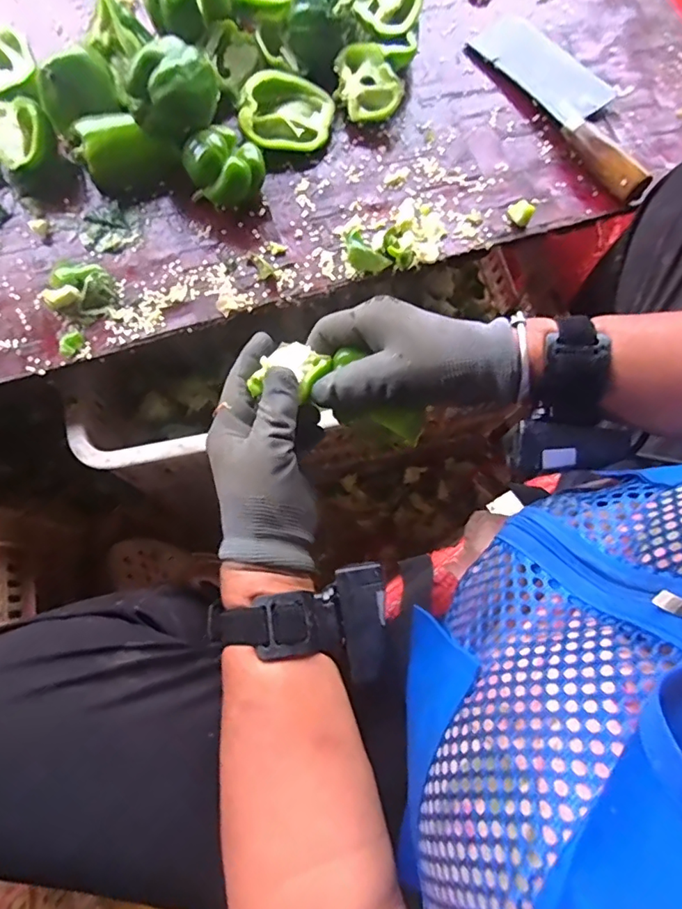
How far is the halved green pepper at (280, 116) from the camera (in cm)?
50.0
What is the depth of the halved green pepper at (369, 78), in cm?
51.0
